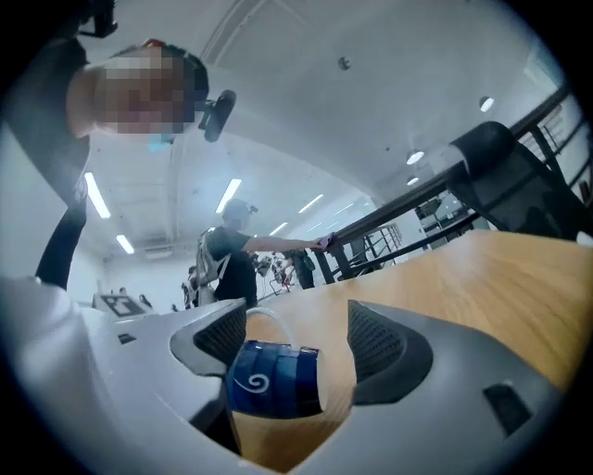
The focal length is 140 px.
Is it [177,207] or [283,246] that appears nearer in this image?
[283,246]

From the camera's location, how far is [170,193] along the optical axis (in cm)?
255.7

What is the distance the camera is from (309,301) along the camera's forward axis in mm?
578

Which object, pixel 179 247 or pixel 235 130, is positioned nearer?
pixel 235 130

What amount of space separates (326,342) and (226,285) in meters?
0.895

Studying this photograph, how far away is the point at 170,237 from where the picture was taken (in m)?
3.939

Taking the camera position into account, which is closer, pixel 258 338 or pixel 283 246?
pixel 258 338

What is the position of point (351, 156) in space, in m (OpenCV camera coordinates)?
(1.486, -2.094, 3.352)

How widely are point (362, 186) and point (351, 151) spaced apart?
3.199 ft

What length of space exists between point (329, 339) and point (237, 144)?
3.379 metres

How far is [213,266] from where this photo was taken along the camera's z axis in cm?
89.0

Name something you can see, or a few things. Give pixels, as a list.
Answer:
- cup (274,378)

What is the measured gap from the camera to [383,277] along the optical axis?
45.3 centimetres

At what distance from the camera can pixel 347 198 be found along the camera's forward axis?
5.112m

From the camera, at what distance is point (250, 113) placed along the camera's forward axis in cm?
101.0

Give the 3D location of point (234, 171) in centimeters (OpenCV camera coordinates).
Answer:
(-153.6, -155.6, 313.7)

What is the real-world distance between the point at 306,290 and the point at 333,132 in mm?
3197

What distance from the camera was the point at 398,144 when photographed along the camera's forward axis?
122.19 inches
